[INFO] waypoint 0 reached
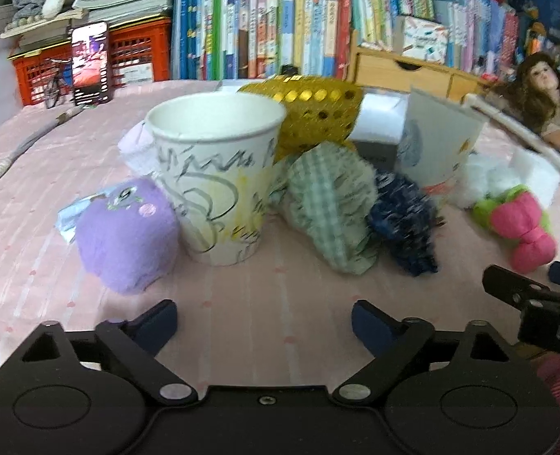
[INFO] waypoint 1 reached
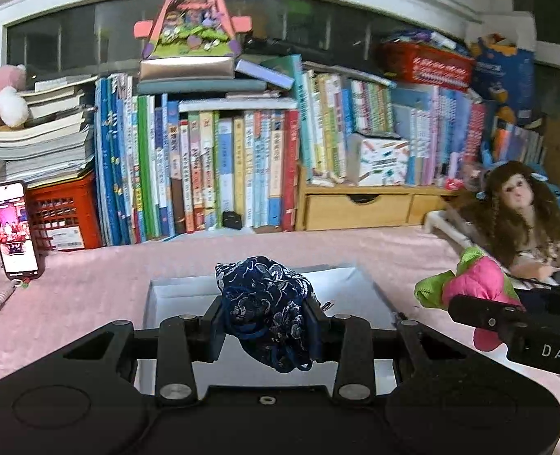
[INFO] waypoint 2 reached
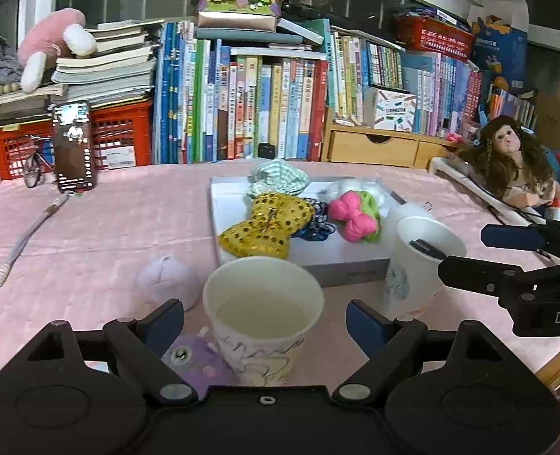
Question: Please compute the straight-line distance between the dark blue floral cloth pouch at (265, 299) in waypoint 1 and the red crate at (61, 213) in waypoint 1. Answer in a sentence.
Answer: The distance separating the dark blue floral cloth pouch at (265, 299) in waypoint 1 and the red crate at (61, 213) in waypoint 1 is roughly 471 mm.

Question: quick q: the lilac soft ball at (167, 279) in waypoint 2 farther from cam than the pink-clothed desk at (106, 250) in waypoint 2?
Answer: no

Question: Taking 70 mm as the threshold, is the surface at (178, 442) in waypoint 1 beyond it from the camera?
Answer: no

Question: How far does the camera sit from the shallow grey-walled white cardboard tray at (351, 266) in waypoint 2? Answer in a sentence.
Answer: The image puts the shallow grey-walled white cardboard tray at (351, 266) in waypoint 2 at a depth of 310 mm.

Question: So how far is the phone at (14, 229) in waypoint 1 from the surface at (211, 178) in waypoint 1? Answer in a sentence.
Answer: The Euclidean distance from the phone at (14, 229) in waypoint 1 to the surface at (211, 178) in waypoint 1 measures 365 mm.

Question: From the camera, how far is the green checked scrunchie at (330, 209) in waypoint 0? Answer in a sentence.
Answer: From the lens, the green checked scrunchie at (330, 209) in waypoint 0 is about 164 mm away.

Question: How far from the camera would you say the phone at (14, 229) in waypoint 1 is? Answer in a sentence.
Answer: From the lens, the phone at (14, 229) in waypoint 1 is about 349 mm away.

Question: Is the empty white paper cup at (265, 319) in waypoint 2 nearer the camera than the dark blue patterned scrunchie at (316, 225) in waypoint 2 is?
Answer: yes

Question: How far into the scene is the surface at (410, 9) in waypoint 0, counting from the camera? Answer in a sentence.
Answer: Relative to the camera, the surface at (410, 9) in waypoint 0 sits at a depth of 528 mm.

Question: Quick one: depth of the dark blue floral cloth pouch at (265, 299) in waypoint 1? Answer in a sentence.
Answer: The range from the camera to the dark blue floral cloth pouch at (265, 299) in waypoint 1 is 135 mm.

